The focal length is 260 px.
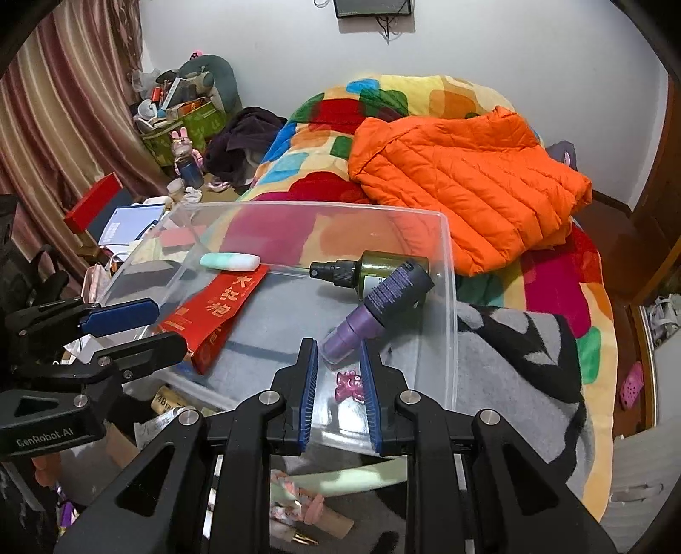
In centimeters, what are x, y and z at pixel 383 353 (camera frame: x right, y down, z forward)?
(3.6, 5.2, 18.9)

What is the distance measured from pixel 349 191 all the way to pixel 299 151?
245mm

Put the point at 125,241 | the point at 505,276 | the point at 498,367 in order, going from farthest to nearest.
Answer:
1. the point at 125,241
2. the point at 505,276
3. the point at 498,367

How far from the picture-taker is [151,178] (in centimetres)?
139.3

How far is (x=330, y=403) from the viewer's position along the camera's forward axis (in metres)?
0.169

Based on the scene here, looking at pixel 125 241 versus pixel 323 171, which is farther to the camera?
pixel 125 241

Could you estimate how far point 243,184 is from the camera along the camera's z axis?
866mm

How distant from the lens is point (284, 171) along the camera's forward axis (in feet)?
1.817

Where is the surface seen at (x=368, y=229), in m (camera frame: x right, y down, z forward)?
(0.026, -0.041, 0.199)

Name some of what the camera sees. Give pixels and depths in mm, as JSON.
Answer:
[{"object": "pale green stick", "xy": [349, 477], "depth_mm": 118}, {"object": "red packet", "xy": [217, 303], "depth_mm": 223}, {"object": "green spray bottle", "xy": [375, 269], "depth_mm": 192}, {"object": "pink charm", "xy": [349, 386], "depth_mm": 171}, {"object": "orange jacket", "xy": [460, 179], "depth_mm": 360}, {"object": "mint tube", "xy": [230, 261], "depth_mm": 249}]

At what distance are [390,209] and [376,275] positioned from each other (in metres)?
0.050

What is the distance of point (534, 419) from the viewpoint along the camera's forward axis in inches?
5.07

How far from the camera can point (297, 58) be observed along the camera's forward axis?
1.139m

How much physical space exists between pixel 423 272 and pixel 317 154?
51.4 centimetres

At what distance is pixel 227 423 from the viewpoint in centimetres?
6.9

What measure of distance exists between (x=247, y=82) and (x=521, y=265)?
1827 mm

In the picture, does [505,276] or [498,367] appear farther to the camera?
[505,276]

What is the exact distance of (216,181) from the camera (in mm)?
917
